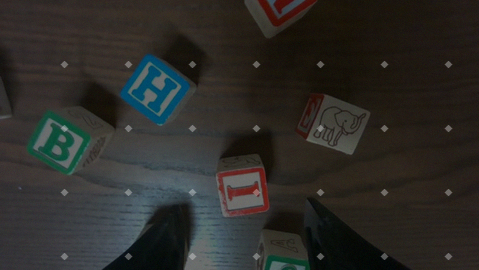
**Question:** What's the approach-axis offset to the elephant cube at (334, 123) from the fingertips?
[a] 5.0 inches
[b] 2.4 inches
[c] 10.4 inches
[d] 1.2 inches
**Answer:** b

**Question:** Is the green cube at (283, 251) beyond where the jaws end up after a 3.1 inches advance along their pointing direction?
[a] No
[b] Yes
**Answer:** a

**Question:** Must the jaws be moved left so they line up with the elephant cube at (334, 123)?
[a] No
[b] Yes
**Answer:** a

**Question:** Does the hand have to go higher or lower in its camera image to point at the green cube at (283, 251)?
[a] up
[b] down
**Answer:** b

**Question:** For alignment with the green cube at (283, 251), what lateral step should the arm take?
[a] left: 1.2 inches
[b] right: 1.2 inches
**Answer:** b

